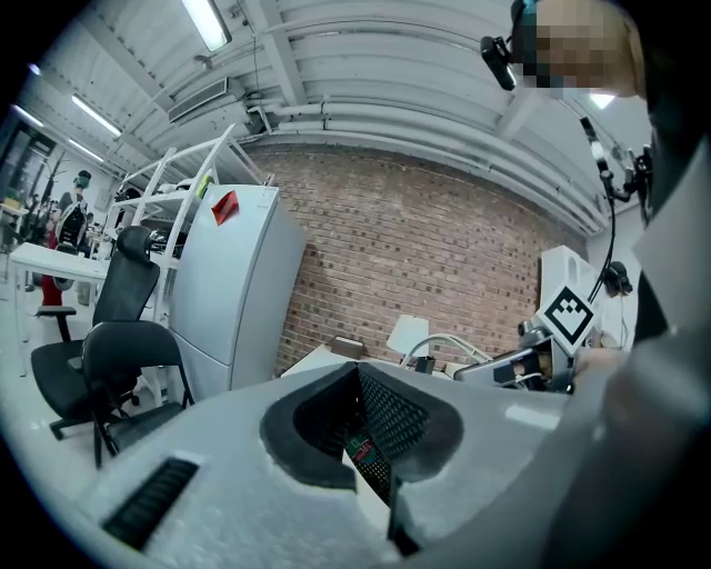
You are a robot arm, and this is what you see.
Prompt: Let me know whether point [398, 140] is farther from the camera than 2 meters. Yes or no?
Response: no

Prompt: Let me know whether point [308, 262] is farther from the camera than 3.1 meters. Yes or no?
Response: no

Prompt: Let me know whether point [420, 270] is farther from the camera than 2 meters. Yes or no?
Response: no

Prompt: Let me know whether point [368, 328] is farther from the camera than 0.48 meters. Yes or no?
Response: yes

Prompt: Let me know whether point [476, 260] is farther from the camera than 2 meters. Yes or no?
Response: no

